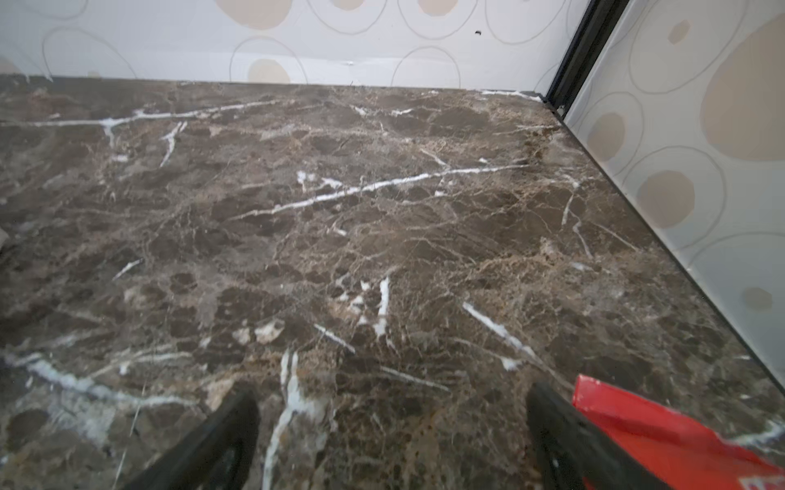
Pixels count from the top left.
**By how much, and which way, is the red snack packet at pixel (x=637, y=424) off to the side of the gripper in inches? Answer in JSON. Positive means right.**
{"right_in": 4.0}

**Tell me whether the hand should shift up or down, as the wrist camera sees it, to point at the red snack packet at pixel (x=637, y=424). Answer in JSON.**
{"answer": "down"}

